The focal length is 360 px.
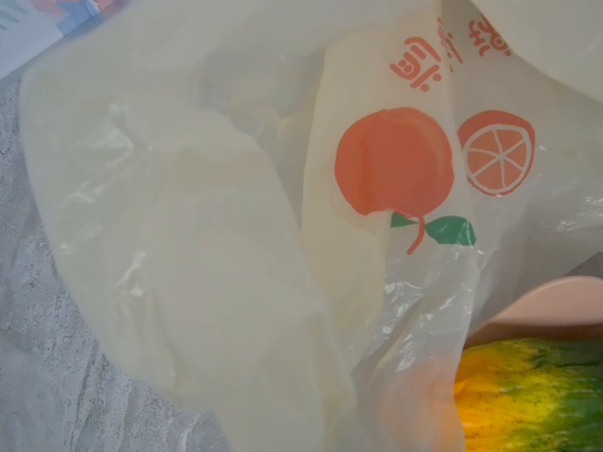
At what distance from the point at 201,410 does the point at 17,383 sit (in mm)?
210

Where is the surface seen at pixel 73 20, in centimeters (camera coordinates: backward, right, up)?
(-40.6, -24.7, 21.0)

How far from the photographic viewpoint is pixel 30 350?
1.212 feet

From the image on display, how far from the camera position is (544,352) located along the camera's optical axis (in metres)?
0.160

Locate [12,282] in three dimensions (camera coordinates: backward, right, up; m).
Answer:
(-0.386, -0.293, -0.054)

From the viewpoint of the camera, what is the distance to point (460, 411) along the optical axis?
0.155m

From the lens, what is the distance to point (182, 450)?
0.302m

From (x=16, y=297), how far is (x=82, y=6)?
29.2 cm

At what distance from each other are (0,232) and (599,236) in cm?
53.5

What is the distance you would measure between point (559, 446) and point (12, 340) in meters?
0.464

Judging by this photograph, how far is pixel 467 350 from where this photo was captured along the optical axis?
0.569 feet

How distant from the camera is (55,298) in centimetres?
36.4

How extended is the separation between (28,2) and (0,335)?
0.317 m

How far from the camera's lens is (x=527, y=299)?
0.540 feet

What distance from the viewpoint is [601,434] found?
15.1 cm

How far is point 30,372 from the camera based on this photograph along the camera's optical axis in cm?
36.7

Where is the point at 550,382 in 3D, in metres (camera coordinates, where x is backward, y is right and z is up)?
(-0.148, 0.109, -0.064)
